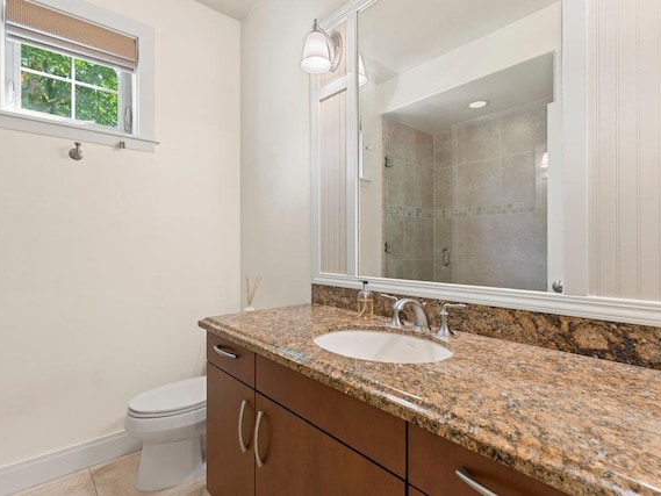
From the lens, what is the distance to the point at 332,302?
1.69 meters

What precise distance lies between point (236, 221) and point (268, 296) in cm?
60

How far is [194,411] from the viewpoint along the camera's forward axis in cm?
161

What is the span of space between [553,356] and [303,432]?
26.9 inches

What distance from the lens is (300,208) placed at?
1898 millimetres

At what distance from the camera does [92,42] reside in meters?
1.84

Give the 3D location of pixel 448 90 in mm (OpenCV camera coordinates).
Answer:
(439, -587, 1317)

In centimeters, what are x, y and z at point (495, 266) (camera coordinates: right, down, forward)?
(54, 6, 117)

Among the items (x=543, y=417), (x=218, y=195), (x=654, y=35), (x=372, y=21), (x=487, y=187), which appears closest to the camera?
(x=543, y=417)

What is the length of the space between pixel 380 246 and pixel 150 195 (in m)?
1.36

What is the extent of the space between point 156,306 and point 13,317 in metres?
0.61

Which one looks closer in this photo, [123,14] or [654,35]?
[654,35]

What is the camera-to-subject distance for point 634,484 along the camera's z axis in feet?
1.38

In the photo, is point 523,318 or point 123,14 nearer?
point 523,318

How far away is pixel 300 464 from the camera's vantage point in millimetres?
933

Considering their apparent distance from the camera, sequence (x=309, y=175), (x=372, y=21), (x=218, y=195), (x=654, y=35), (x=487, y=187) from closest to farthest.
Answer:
1. (x=654, y=35)
2. (x=487, y=187)
3. (x=372, y=21)
4. (x=309, y=175)
5. (x=218, y=195)

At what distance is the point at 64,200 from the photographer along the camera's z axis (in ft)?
5.72

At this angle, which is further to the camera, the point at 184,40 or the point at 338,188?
the point at 184,40

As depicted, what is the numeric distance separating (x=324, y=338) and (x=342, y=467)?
0.44 m

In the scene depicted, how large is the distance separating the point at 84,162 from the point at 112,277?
605 mm

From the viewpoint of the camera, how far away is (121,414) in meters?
1.91

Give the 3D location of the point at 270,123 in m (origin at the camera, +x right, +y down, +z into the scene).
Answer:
(-0.36, -0.74, 2.10)

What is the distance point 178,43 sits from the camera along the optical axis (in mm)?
2106
